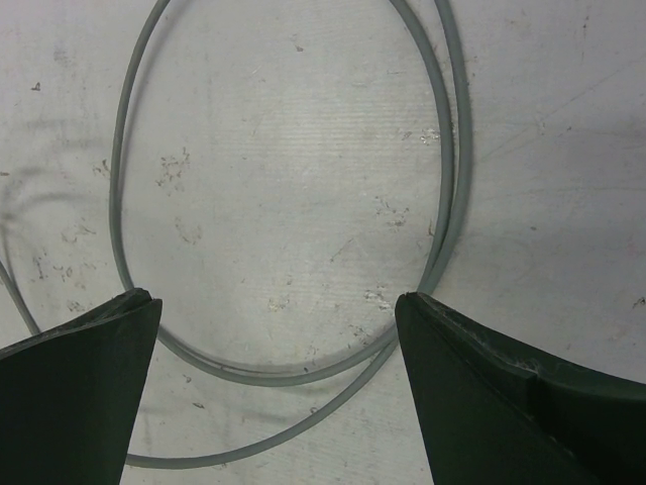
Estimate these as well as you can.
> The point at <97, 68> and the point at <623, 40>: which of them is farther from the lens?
the point at <97, 68>
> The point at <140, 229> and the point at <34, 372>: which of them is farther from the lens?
the point at <140, 229>
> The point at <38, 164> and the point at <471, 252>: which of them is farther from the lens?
the point at <38, 164>
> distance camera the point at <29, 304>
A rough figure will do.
403 millimetres
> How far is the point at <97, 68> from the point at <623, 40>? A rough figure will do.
337 millimetres
